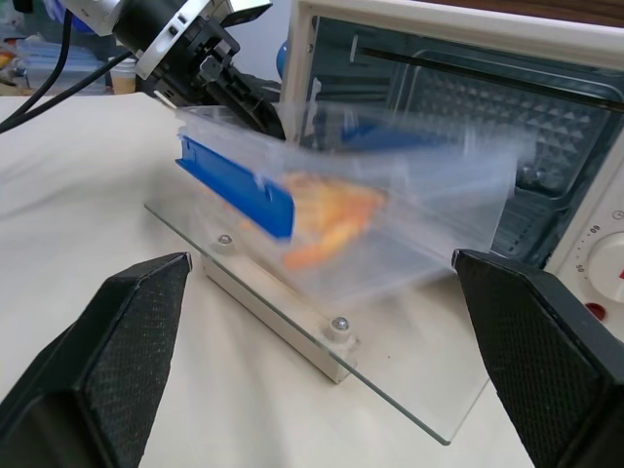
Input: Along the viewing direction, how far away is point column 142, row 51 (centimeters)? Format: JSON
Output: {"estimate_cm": 25.7}
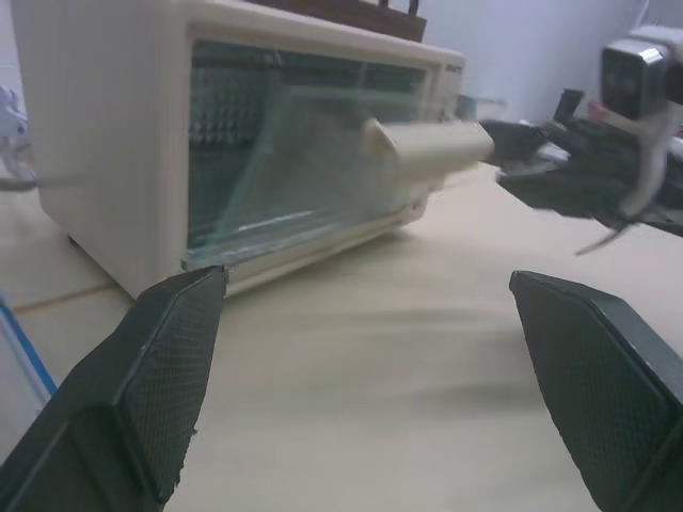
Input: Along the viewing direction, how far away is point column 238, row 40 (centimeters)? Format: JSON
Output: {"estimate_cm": 20.4}
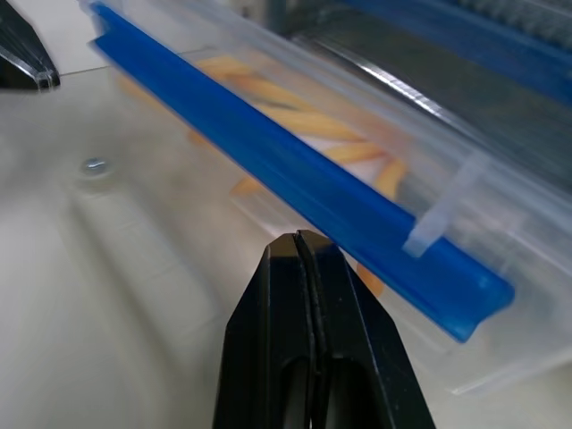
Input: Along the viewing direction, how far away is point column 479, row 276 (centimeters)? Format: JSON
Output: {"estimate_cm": 8.3}
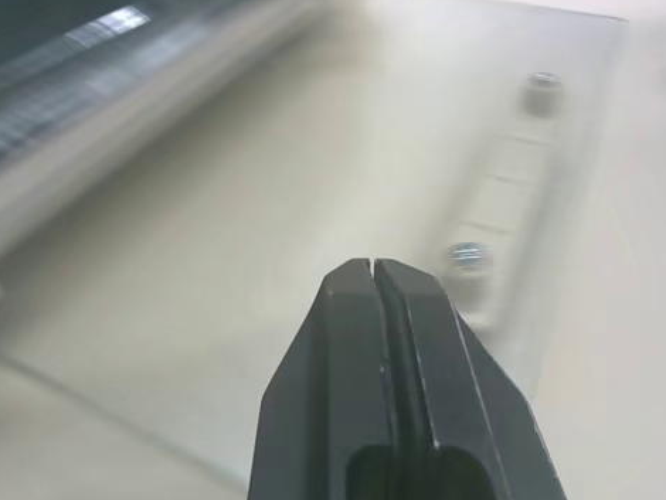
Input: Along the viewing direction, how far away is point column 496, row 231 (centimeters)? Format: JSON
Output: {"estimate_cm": 17.3}
